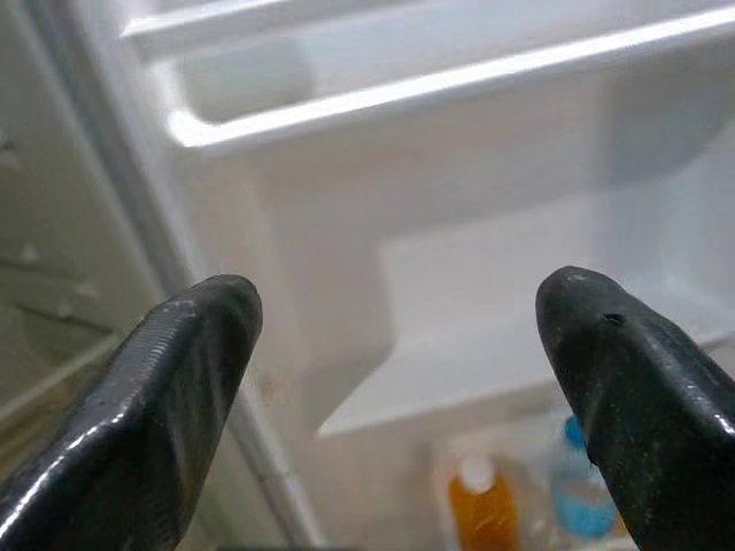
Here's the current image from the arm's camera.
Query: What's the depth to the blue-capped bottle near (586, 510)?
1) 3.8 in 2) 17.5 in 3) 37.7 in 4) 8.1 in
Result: 2
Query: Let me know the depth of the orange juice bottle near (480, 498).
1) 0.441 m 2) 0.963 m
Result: 1
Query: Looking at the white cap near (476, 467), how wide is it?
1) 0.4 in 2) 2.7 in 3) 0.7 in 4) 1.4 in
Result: 4
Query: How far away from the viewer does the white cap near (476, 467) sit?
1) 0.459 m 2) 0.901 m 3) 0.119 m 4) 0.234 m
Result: 1
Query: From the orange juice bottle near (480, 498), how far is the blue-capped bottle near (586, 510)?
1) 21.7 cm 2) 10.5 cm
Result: 2
